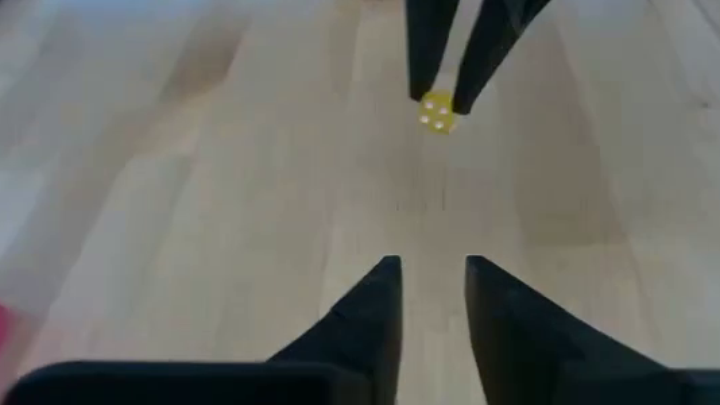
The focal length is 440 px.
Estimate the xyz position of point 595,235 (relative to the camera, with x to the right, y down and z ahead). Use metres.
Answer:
(0.122, 0.017, 0.218)

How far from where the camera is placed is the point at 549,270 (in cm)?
21.0

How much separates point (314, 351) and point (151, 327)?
0.633ft

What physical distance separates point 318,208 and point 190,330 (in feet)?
0.30

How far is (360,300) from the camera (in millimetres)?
80

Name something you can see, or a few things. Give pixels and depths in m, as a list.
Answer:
- yellow die (438, 114): 0.183 m

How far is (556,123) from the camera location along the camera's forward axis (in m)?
0.27

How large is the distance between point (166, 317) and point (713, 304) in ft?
0.86

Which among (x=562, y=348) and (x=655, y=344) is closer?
(x=562, y=348)

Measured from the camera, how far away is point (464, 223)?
234 millimetres

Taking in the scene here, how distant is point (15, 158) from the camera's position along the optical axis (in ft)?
1.03

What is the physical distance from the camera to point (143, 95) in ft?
1.12

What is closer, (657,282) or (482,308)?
(482,308)

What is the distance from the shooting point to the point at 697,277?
0.20 m

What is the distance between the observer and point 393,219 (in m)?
0.24

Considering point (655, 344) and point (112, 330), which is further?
point (112, 330)

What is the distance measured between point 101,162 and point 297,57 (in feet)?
0.51

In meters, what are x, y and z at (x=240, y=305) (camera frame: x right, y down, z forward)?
(-0.060, 0.052, 0.224)
